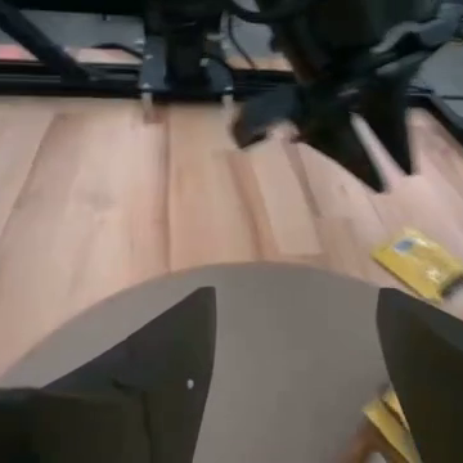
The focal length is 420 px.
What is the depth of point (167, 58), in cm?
55.5
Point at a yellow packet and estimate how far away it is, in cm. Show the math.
Pixel: (413, 256)
Endpoints: (393, 240), (453, 288)
Apparent span = √((453 - 393)² + (288 - 240)²) = 77 px
True span ≈ 6.6 cm
Depth = focal length · true span / apparent span = 420 · 6.6 / 77 = 36.0 cm
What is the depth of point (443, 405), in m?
0.08
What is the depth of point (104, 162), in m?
0.44
